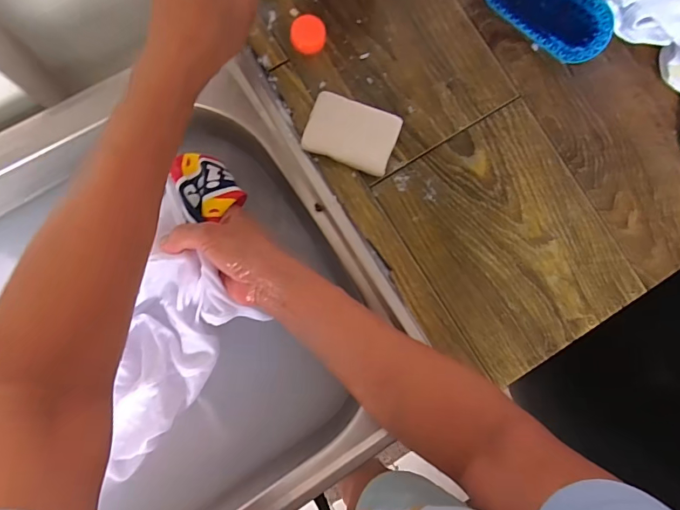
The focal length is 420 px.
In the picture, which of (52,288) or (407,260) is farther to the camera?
(407,260)

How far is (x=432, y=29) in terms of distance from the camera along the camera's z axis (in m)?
0.42

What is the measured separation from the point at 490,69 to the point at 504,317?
0.781 feet

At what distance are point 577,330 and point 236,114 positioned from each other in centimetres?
37.0

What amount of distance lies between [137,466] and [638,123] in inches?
23.08

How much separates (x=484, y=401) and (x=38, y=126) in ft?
1.40

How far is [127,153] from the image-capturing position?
0.25 metres

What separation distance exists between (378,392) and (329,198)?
172 millimetres

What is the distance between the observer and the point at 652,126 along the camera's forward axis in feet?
1.38

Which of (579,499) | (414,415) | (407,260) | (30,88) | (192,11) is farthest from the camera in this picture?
(30,88)

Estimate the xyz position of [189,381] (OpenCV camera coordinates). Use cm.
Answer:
(-14.1, 12.0, 39.3)

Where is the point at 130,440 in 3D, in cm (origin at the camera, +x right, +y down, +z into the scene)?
(-19.7, 17.6, 39.2)

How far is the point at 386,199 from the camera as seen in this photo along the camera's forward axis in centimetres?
38.9

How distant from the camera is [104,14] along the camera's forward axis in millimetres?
439

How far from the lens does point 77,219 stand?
24.4cm

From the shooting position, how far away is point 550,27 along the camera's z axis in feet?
1.34

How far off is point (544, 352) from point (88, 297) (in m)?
0.37

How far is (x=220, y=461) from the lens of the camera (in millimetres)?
414

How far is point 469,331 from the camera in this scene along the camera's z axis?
1.242 feet

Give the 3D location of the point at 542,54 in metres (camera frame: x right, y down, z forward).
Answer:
(0.198, -0.195, 0.420)

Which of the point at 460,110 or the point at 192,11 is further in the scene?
the point at 460,110

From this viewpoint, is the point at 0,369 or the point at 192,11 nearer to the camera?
the point at 0,369

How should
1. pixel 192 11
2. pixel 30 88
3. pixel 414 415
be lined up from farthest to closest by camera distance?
pixel 30 88 → pixel 414 415 → pixel 192 11
